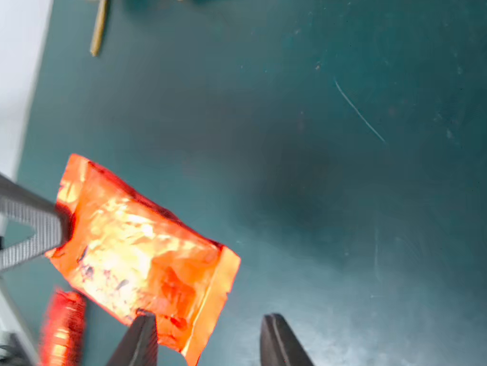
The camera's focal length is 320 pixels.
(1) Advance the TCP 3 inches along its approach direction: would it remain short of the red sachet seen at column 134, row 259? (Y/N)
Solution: N
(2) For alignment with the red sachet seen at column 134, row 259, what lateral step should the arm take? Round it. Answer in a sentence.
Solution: The horizontal offset in the image from the tool tip to the red sachet seen at column 134, row 259 is 0.03 meters to the left.
